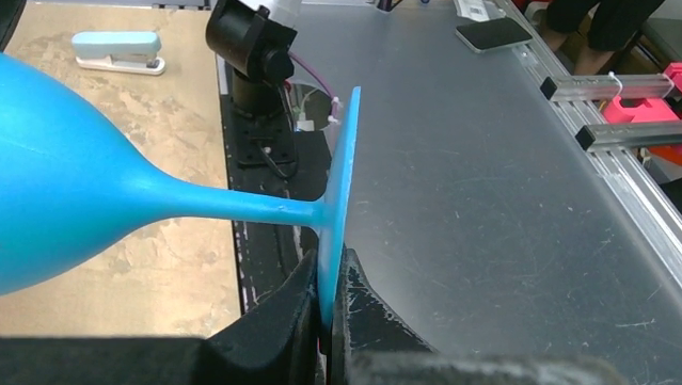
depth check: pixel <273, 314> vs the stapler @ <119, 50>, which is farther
The stapler @ <119, 50>.

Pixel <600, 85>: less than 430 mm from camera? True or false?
False.

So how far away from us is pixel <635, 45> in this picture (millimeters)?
Approx. 2141 mm.

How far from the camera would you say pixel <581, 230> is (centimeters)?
Approx. 56.5 cm.

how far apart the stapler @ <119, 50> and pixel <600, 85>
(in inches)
Approx. 29.0 in.

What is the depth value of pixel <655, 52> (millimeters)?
Approx. 2004 mm.

